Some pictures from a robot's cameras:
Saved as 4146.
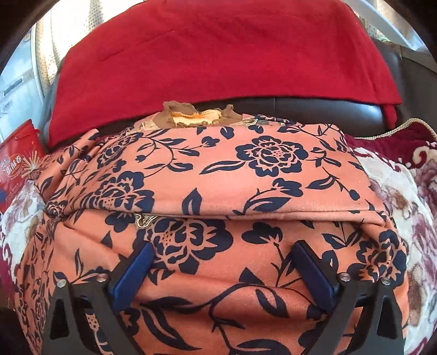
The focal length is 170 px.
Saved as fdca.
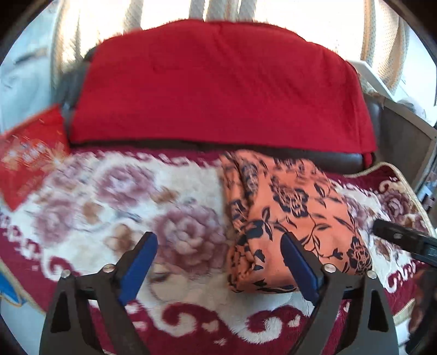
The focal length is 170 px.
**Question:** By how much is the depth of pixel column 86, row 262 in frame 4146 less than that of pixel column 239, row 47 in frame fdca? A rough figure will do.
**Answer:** 339 mm

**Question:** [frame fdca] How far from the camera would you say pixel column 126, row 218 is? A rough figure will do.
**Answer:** 272 mm

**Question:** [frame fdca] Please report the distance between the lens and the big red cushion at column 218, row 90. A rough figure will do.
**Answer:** 459 mm

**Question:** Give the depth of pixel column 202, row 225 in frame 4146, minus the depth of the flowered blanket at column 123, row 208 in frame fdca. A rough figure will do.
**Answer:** -173 mm

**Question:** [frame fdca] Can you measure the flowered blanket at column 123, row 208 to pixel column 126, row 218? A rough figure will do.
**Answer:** 27 mm

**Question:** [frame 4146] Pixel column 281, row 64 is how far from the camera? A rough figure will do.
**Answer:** 247 mm

